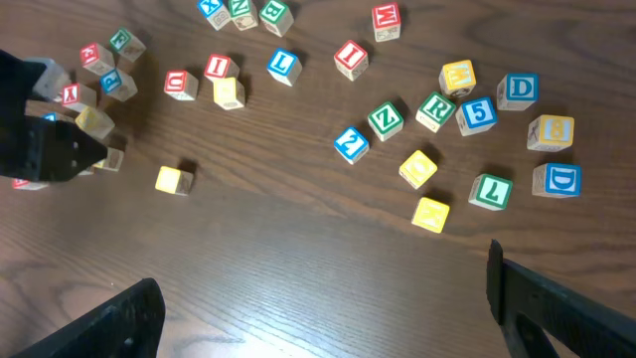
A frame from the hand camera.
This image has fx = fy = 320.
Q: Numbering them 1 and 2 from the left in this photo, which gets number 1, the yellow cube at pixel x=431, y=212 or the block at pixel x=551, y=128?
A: the yellow cube
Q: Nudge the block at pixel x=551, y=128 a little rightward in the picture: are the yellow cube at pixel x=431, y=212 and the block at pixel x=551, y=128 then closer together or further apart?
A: further apart
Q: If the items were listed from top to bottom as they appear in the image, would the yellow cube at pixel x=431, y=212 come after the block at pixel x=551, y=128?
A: yes
